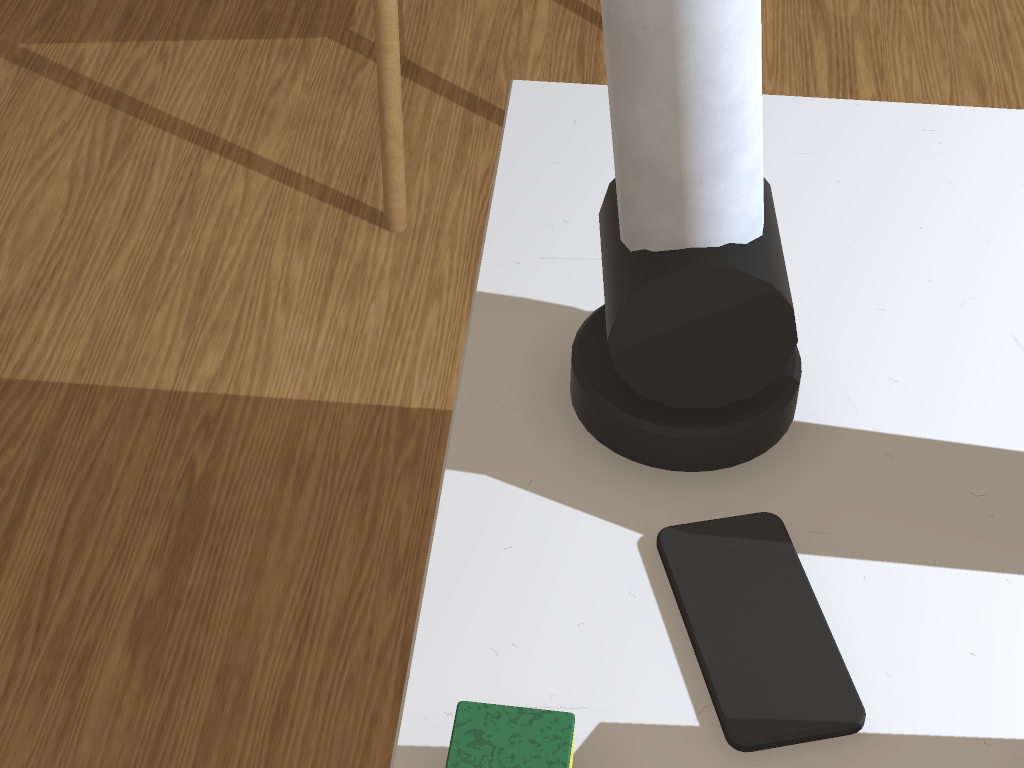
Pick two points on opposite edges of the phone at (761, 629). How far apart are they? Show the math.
Real span ≈ 7.4 cm
Edge pixels: (695, 653), (820, 608)
Apparent span = sqrt((820 - 695)^2 + (653 - 608)^2) = 133 px
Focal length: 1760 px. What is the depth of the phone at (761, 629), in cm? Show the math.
Depth = focal length * real span / apparent span = 1760 * 7.4 / 133 = 97.9 cm
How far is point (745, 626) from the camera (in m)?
0.93
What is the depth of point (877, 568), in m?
0.98
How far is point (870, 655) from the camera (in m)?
0.93
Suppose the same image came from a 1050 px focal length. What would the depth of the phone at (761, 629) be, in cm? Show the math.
Depth = focal length * real span / apparent span = 1050 * 7.4 / 133 = 58.4 cm
